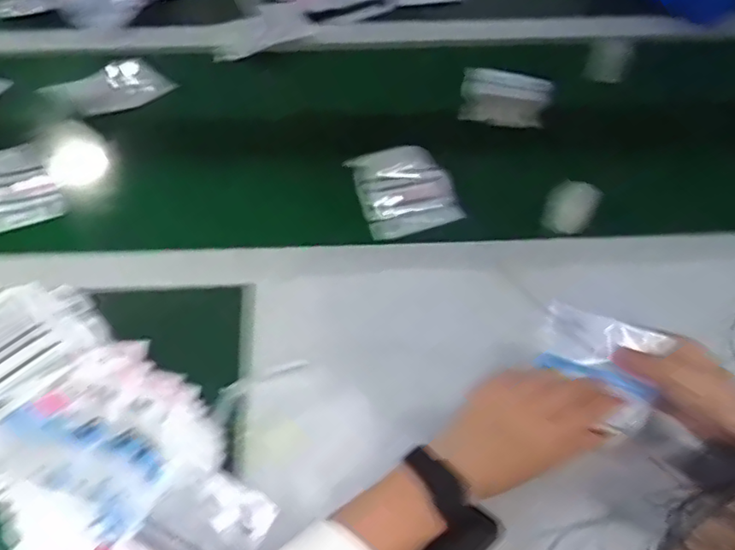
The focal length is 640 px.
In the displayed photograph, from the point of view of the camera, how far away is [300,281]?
0.652 meters

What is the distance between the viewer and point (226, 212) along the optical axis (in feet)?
3.455

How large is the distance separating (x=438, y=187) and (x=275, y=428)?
34.9 centimetres

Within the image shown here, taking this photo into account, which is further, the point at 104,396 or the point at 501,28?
the point at 501,28

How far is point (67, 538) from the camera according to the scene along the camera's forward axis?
491 millimetres

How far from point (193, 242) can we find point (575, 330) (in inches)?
28.44

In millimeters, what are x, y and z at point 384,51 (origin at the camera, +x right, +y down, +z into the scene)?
(24, -319, 909)

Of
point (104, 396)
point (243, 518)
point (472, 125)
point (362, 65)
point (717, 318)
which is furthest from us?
point (362, 65)

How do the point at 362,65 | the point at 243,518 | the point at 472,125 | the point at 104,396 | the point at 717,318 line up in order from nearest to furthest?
the point at 243,518, the point at 104,396, the point at 717,318, the point at 472,125, the point at 362,65

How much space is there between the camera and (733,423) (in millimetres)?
492

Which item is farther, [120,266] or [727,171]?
[727,171]

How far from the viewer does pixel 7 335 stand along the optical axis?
0.636 metres

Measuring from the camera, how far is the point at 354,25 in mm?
1016

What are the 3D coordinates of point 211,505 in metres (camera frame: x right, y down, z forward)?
(-0.128, 0.189, 0.522)

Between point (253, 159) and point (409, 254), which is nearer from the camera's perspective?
point (409, 254)

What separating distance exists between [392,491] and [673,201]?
2.852 ft

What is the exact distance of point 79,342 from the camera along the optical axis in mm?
631

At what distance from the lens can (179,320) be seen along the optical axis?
73.2cm

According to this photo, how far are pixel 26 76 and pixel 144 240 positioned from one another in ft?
1.061

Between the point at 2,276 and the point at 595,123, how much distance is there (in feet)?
2.751

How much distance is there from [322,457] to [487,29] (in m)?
0.759

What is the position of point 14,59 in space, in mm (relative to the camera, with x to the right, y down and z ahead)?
(-571, -349, 1028)

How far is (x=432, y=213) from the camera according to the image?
0.756 metres
